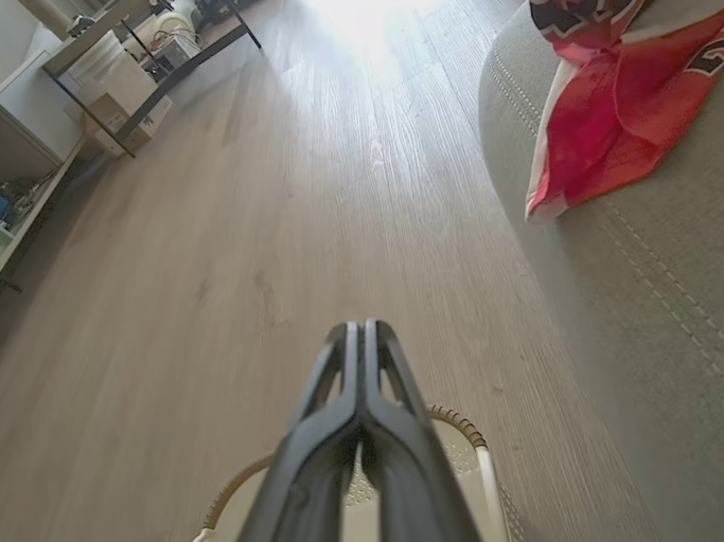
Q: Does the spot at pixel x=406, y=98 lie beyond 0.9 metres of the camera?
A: yes
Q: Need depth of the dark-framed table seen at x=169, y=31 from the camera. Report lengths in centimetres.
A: Depth: 298.3 centimetres.
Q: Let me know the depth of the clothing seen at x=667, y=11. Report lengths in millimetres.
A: About 249 millimetres.
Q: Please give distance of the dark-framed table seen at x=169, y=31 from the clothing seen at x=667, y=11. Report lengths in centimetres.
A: About 325.3 centimetres apart.
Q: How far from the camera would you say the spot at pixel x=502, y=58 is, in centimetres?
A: Around 40.1 centimetres.
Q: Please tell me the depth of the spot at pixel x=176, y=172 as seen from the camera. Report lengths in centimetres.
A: It's about 187.8 centimetres away.
